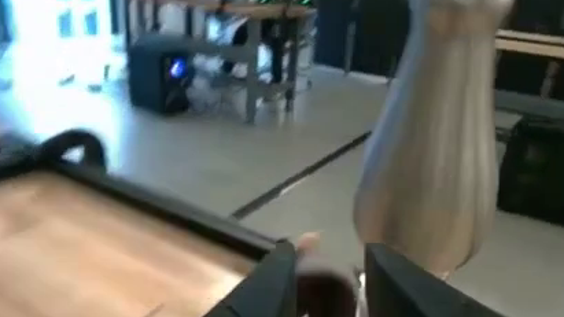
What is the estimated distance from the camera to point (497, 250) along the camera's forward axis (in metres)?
1.993

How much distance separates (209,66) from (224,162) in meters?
1.211

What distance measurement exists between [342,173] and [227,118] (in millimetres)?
1183

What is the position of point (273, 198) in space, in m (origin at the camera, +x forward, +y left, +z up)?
(2.318, 0.040, -0.209)

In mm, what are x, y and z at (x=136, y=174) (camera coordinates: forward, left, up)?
(2430, 782, -92)

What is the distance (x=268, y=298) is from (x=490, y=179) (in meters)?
0.140

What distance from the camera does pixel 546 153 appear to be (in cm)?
218.2

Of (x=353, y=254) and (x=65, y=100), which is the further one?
(x=65, y=100)

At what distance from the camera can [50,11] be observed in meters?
4.476

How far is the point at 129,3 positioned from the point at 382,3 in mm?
2441

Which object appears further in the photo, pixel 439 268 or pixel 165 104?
pixel 165 104

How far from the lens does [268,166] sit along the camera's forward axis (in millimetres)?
2682

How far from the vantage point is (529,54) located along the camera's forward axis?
2.429 metres

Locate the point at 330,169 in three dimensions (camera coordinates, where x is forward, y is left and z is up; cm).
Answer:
(272.1, -29.6, -6.9)

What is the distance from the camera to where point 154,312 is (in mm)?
306

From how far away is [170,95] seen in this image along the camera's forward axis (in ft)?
11.031

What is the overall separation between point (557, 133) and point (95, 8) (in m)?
4.356

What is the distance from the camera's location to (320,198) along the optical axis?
7.731 ft

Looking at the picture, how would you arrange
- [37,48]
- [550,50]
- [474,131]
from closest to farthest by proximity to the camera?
[474,131] < [550,50] < [37,48]

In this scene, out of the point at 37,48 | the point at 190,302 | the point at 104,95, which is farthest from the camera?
the point at 37,48

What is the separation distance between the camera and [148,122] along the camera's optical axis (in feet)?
10.570

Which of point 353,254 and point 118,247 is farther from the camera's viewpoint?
point 353,254

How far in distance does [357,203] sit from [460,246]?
46 mm
